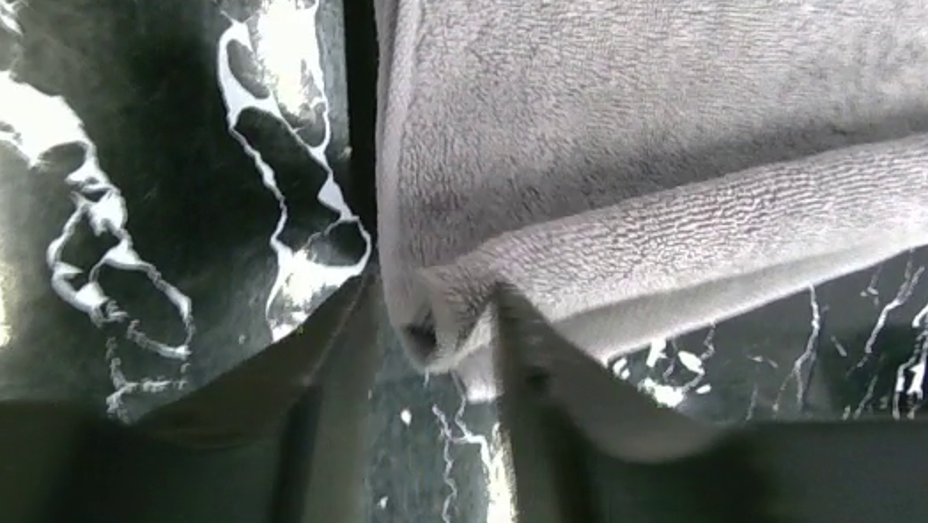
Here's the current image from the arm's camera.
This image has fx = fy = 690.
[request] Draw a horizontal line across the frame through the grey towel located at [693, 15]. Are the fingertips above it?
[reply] No.
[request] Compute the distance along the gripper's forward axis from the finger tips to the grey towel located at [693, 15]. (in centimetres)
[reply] Estimated 8.5 centimeters.
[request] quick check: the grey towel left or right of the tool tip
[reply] Right, that's it.
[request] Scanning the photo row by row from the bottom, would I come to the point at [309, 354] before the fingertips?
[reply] Yes.
